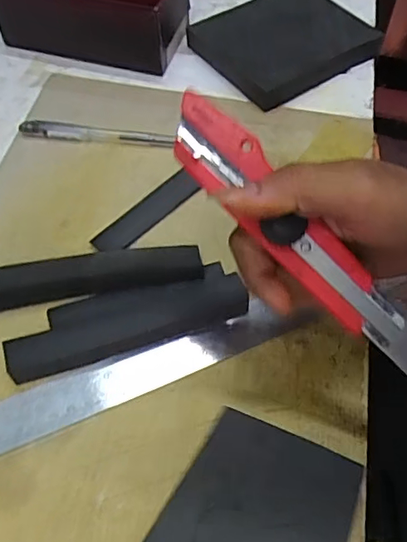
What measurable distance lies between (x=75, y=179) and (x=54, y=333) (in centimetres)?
14.1

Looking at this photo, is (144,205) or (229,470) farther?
(144,205)

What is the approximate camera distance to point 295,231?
240mm

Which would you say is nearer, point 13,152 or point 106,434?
point 106,434

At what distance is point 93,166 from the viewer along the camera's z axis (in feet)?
1.398

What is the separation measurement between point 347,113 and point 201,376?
10.93 inches

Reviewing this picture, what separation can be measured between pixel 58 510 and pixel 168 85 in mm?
360

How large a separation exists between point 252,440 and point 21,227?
0.748 ft

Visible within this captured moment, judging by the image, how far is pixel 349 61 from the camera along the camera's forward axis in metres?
0.476

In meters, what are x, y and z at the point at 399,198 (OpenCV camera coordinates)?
(0.087, -0.032, 0.226)

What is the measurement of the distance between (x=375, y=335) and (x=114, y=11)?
365mm

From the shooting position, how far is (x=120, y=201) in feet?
1.305

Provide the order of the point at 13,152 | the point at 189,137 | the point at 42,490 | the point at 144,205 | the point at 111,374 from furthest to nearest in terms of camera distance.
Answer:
the point at 13,152, the point at 144,205, the point at 111,374, the point at 42,490, the point at 189,137

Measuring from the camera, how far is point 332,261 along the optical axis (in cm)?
25.0

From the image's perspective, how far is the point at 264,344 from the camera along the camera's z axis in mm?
332

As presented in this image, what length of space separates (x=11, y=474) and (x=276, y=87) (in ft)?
1.167

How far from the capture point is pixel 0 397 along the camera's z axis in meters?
0.317

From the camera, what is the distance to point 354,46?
47.4 centimetres

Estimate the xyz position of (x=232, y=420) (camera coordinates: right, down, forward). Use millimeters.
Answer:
(16, 80, 282)

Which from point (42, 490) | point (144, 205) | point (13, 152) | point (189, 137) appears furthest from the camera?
point (13, 152)

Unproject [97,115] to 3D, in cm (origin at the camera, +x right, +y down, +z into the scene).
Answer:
(-8.9, -13.2, 45.5)

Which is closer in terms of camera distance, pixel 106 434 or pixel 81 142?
pixel 106 434

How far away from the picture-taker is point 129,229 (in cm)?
38.4
